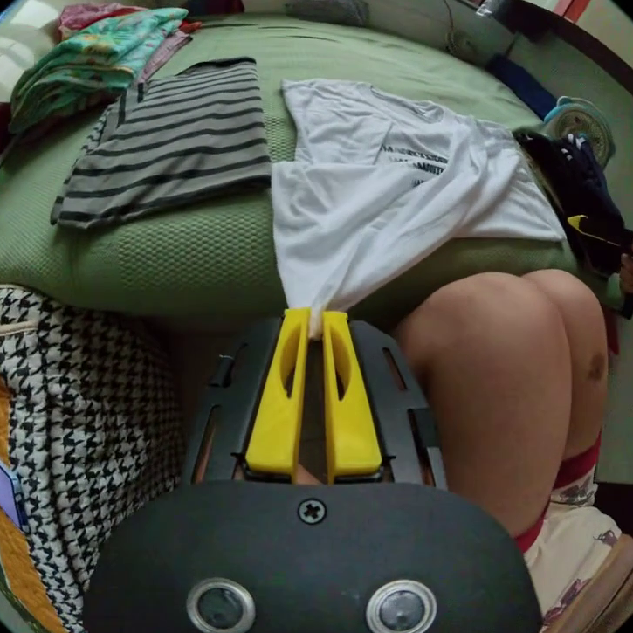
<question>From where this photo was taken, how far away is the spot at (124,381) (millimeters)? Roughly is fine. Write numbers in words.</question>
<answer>Three hundred sixty millimetres.</answer>
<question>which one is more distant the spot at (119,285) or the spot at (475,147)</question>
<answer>The spot at (475,147).</answer>
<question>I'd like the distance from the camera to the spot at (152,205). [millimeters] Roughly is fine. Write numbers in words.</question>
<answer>Two hundred thirty-nine millimetres.</answer>
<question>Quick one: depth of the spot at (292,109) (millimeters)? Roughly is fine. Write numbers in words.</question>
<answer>Three hundred ten millimetres.</answer>
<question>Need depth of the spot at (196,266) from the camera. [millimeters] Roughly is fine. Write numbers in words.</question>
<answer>Two hundred fifty-six millimetres.</answer>
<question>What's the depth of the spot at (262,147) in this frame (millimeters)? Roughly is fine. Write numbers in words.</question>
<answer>Two hundred seventy-three millimetres.</answer>
